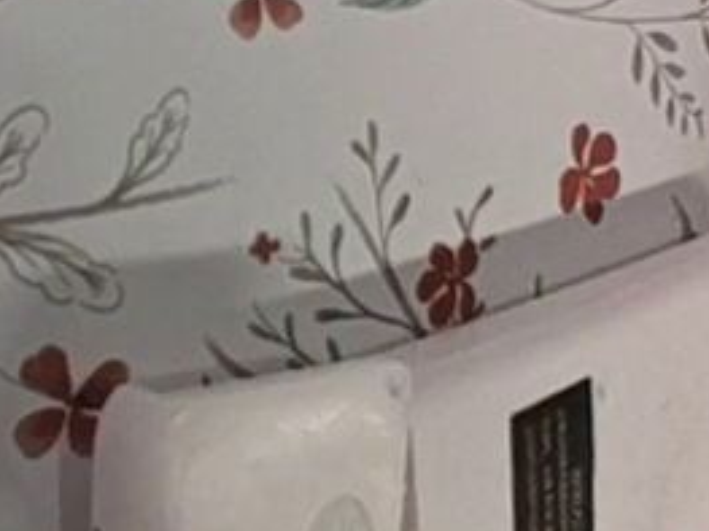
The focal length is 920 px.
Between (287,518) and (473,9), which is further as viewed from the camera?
(473,9)

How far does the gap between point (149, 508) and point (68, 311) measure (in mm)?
24

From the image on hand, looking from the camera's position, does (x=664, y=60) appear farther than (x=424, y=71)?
Yes

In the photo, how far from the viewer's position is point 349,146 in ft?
0.39

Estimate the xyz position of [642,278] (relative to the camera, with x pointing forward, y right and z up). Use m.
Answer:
(0.137, 0.044, -0.002)

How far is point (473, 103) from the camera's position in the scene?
5.21 inches

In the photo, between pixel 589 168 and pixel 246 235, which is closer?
pixel 246 235

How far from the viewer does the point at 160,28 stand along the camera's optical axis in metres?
0.10

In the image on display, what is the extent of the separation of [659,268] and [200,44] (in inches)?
3.18

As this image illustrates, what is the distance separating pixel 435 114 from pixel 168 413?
0.06 metres

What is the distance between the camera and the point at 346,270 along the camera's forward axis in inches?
4.75

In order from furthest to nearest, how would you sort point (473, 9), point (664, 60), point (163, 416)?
point (664, 60)
point (473, 9)
point (163, 416)

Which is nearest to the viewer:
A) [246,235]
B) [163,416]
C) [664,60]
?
[163,416]

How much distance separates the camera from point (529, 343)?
0.393ft

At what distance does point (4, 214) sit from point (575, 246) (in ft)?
0.31

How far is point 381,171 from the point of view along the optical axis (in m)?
0.12

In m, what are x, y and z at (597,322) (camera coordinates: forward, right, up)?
(0.127, 0.034, -0.008)

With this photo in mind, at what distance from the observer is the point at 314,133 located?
0.12 metres

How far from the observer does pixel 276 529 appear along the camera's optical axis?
0.312ft

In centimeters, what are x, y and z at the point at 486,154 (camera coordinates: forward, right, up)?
(13.5, 2.0, 1.6)

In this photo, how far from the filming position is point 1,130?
0.298 ft

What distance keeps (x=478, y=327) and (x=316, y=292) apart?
0.073ft

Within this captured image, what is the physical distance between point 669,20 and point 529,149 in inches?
1.93
